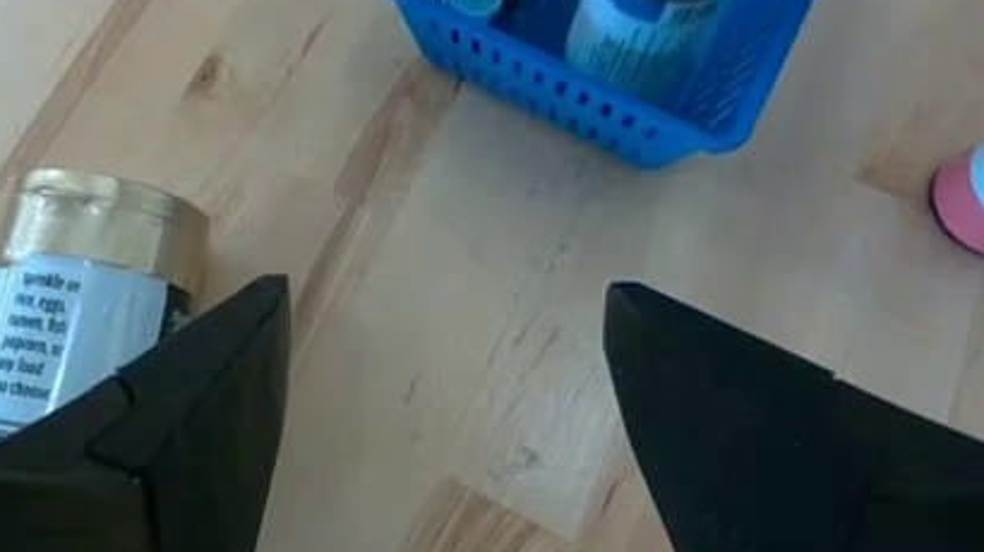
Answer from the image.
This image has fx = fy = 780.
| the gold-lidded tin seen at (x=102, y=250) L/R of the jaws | left |
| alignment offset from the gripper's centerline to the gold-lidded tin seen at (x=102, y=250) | left: 0.081 meters, then down: 0.031 meters |
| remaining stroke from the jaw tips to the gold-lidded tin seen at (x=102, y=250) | 0.083 meters |
